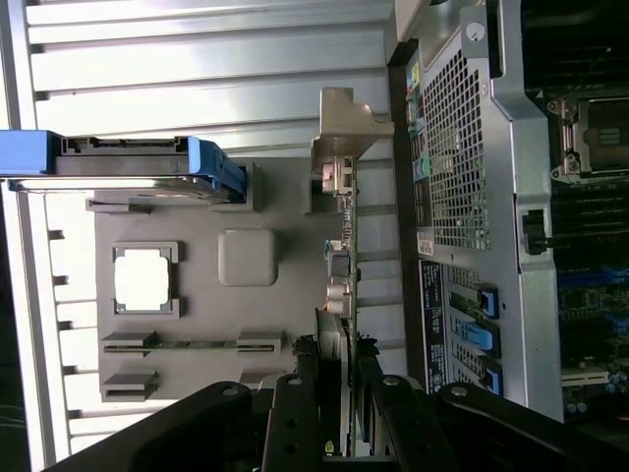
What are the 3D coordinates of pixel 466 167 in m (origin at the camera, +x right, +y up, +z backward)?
(0.086, 0.041, -0.218)

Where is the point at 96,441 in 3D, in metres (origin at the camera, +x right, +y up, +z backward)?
(-0.194, -0.179, -0.343)

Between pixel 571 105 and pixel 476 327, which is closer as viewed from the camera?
pixel 476 327

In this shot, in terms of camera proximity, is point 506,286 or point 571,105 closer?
point 506,286

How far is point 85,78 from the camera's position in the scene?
1.090ft

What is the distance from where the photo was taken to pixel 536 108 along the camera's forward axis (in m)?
0.172

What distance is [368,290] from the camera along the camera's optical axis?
1.114 ft

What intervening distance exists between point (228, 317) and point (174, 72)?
216 millimetres

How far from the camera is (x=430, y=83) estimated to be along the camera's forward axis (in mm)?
262

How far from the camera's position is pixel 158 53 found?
0.331 m

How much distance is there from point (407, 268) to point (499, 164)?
0.155m

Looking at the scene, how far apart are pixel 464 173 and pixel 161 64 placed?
0.270 meters

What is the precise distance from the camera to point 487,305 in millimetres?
197

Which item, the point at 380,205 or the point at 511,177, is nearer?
the point at 511,177

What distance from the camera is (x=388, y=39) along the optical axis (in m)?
0.311

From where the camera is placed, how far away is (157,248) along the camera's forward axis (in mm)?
317

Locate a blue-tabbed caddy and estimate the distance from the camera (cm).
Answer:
(210,162), 18.1 cm

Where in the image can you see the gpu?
[341, 260]

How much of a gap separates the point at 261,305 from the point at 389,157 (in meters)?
0.168
